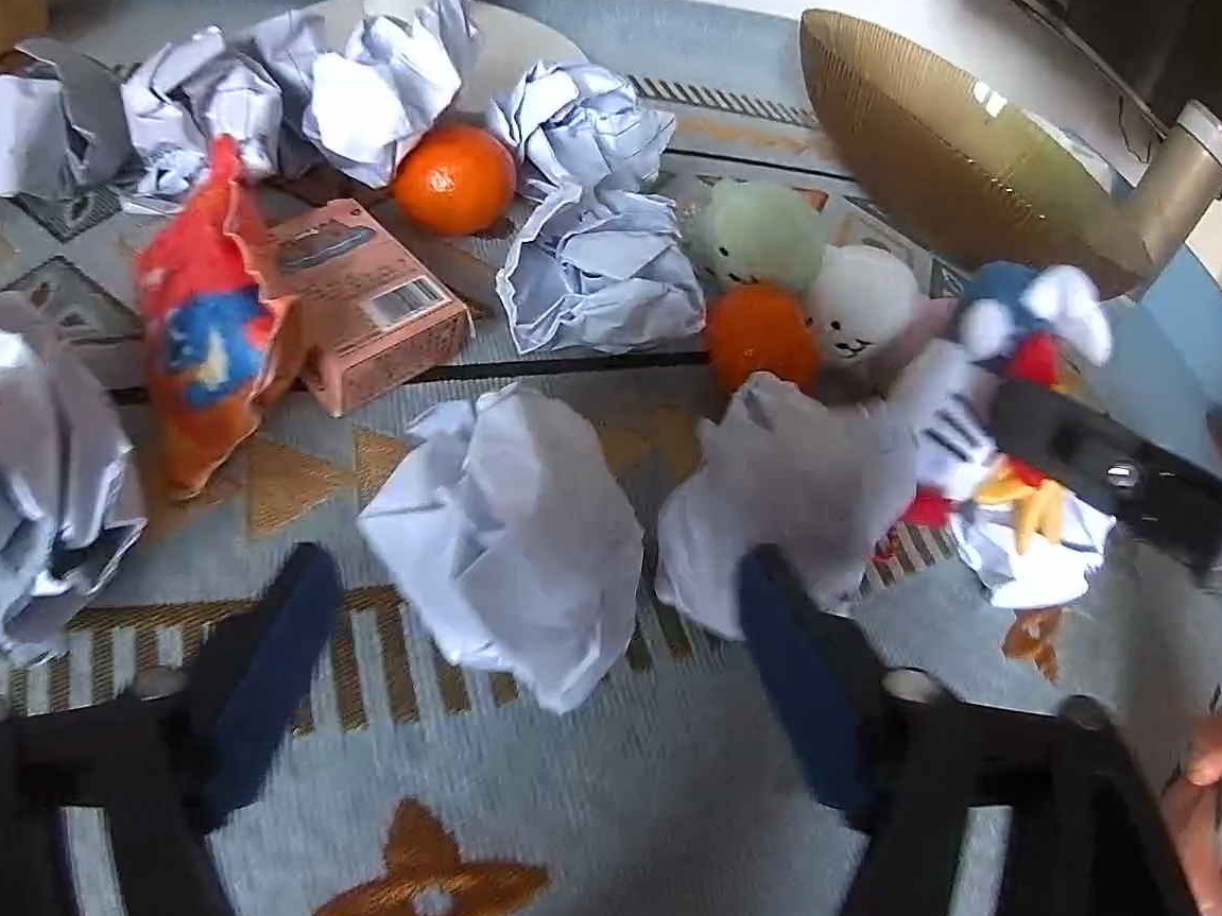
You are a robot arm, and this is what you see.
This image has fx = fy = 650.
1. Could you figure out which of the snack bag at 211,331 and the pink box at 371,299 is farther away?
the pink box
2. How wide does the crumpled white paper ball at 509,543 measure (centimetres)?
4.2 cm
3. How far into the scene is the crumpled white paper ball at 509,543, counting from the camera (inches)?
3.8 in
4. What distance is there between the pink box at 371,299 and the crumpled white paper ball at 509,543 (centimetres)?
8.6 cm
